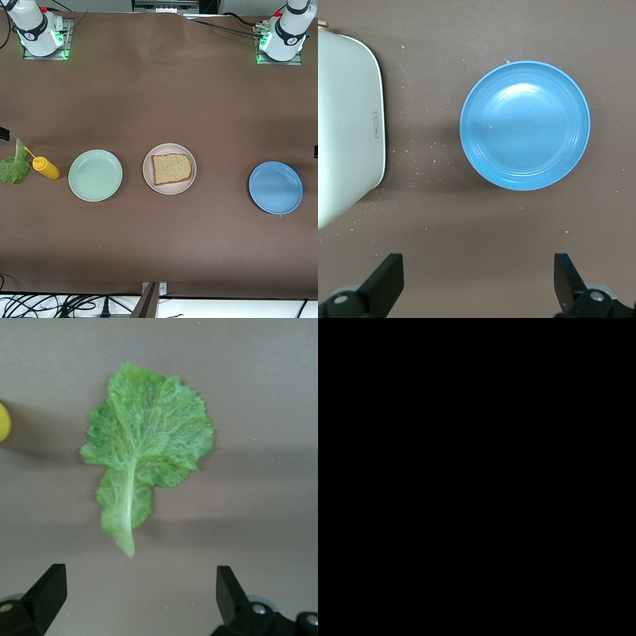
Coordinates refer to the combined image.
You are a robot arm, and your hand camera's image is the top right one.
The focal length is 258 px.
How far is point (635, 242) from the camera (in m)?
0.485
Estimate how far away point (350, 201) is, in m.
0.317
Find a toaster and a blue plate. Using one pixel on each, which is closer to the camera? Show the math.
Toaster: at (331, 126), depth ≈ 26.0 cm
Blue plate: at (525, 126), depth ≈ 40.6 cm
Compare the depths: 26.0 < 40.6
Closer to the camera: toaster
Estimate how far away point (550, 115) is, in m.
0.401
